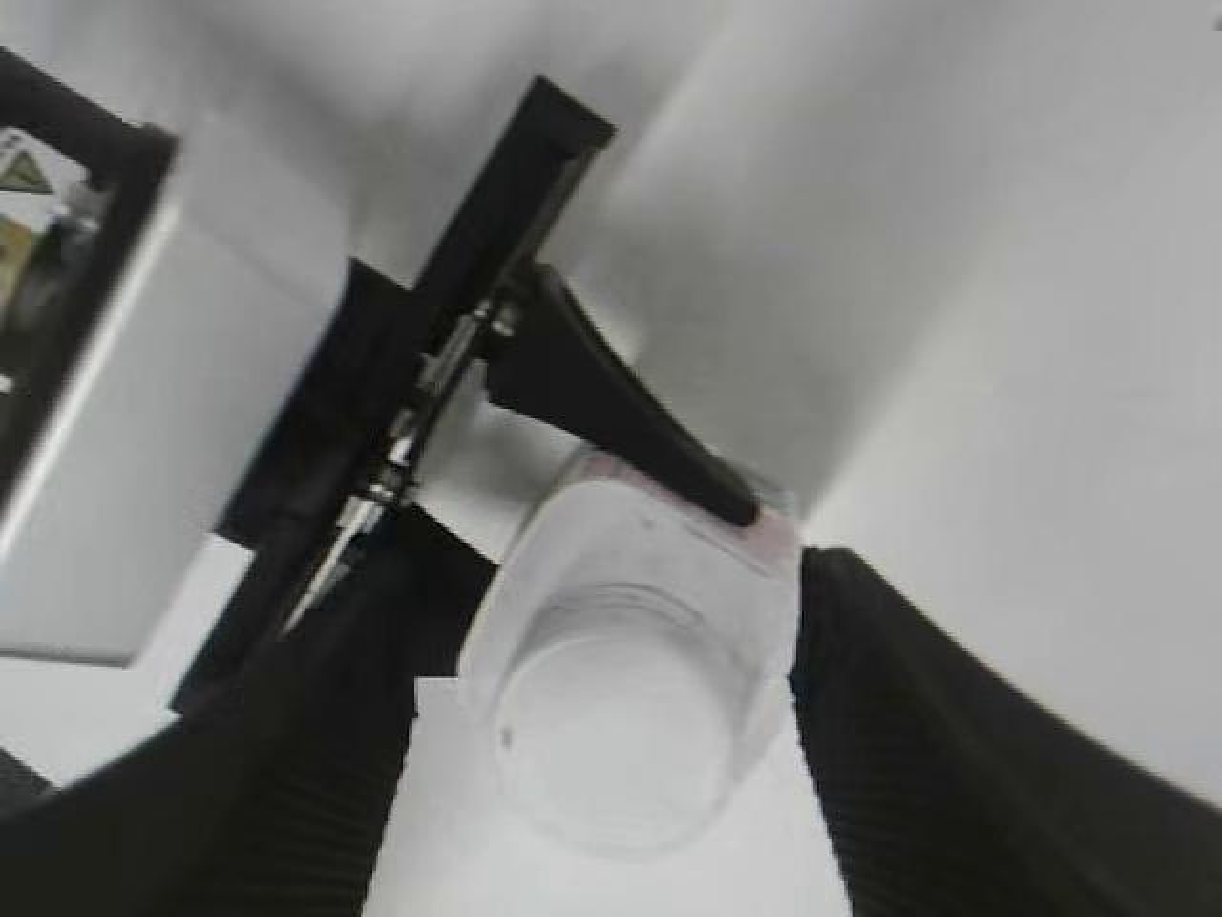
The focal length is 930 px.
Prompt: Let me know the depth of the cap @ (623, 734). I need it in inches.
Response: Roughly 5.6 in.

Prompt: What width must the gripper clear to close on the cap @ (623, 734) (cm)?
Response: Roughly 5.9 cm.

